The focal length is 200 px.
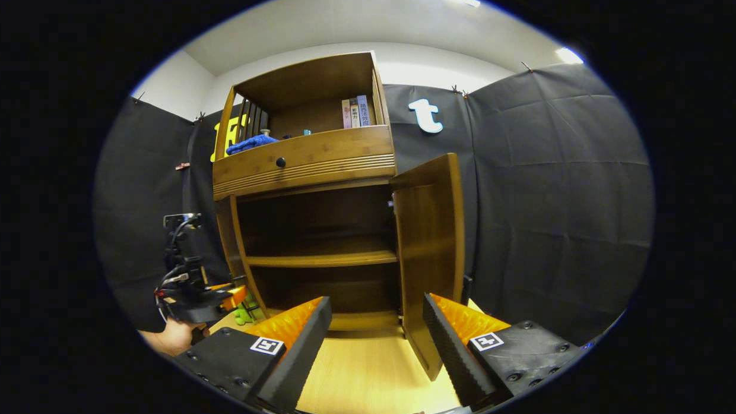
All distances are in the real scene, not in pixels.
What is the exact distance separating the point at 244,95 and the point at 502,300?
179.2 centimetres

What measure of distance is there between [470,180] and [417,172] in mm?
981

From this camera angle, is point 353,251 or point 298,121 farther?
point 298,121

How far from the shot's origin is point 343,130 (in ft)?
1.49

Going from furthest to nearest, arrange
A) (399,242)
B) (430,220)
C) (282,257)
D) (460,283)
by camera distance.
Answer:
(282,257) → (399,242) → (430,220) → (460,283)

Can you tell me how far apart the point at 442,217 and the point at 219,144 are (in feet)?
2.29

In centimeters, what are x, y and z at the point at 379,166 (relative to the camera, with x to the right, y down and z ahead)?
(2.8, -11.3, 45.2)

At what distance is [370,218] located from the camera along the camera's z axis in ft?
2.93

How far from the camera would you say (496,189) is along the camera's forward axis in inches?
36.12

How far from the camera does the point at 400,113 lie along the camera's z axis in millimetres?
1048

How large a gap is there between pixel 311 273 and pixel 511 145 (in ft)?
4.39

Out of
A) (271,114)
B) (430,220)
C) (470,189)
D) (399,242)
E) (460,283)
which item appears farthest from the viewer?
(470,189)

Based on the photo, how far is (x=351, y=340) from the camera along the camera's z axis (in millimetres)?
526

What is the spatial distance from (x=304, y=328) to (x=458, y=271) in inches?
6.56

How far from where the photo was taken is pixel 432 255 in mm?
249

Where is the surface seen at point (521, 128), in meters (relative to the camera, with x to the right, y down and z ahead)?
(0.820, -0.496, 0.686)

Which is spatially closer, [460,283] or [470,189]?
[460,283]

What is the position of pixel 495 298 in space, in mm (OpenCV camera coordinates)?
(770, 622, 831)

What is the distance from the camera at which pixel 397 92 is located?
3.438 ft

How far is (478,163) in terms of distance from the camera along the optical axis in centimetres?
104.1

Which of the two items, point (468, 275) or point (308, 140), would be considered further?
point (468, 275)

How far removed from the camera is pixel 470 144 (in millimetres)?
1060

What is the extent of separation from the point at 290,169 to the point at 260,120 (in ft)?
1.93
